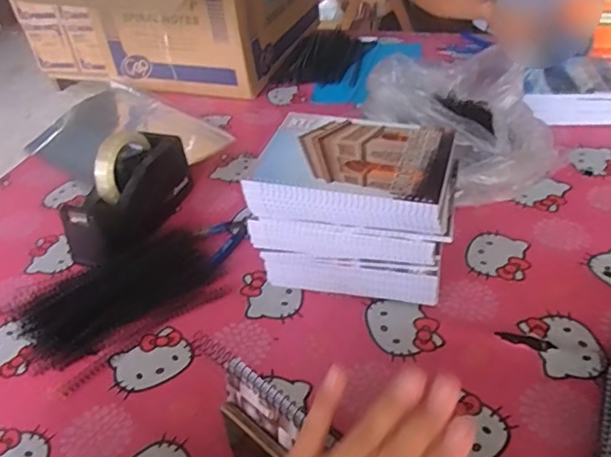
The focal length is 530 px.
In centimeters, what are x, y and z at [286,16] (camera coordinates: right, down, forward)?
(-4.3, -47.6, 119.0)

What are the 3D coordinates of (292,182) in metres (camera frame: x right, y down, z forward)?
(-0.013, -0.046, 0.530)

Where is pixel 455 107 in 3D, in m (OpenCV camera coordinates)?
(0.230, -0.187, 0.814)

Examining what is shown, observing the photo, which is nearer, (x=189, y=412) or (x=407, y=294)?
(x=189, y=412)

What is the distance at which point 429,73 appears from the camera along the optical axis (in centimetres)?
85.7

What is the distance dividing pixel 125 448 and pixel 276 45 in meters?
0.891

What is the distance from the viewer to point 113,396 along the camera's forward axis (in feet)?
1.776

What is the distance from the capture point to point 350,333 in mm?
580

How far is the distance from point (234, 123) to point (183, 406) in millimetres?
613

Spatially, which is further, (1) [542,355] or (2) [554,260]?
(2) [554,260]

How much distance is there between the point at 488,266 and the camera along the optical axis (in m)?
0.643

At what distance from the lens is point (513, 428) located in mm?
482

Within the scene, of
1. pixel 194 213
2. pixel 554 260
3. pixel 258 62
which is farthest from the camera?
pixel 258 62

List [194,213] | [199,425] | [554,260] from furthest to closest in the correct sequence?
[194,213] → [554,260] → [199,425]

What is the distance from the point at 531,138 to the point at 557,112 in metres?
0.180

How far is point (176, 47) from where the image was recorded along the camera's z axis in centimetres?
104.7

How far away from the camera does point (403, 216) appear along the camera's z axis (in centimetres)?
50.9

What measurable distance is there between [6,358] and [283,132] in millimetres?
405

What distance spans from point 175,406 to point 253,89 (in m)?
0.705

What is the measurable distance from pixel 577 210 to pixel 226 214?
491mm

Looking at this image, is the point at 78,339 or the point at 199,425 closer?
the point at 199,425

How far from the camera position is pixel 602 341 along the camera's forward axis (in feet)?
1.785

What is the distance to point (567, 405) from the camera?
0.493 m
